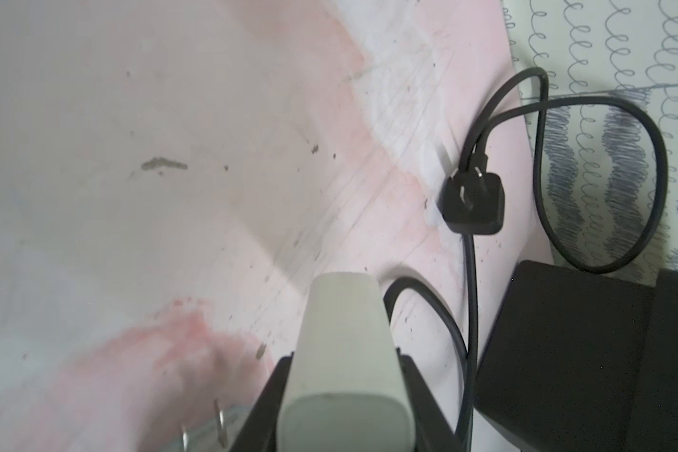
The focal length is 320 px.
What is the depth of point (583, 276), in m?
0.281
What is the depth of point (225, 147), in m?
0.120
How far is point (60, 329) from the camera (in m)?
0.093
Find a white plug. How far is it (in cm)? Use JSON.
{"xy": [346, 421], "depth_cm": 6.0}
